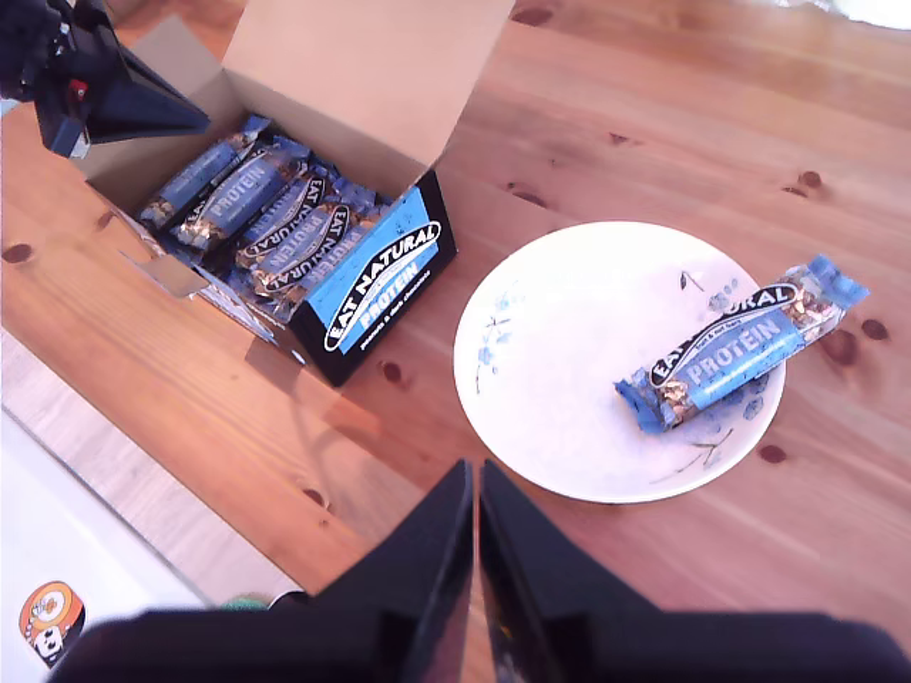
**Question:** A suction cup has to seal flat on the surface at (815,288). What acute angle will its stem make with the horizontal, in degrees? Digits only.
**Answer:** 81

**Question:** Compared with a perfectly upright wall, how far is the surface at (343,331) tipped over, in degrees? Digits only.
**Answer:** 0

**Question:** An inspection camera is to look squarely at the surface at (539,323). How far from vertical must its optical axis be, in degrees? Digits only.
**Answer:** 12

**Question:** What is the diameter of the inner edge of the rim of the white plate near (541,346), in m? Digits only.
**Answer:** 0.183

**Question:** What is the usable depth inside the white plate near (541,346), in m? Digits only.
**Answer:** 0.031

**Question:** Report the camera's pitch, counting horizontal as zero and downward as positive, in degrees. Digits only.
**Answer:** 57

